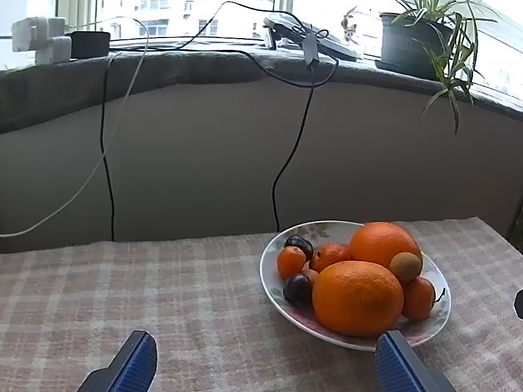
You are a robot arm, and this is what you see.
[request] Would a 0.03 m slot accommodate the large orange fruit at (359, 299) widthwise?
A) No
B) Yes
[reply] A
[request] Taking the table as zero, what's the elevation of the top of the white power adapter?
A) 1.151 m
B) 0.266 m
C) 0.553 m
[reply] B
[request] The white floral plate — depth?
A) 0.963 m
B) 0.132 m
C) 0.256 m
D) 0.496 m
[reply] C
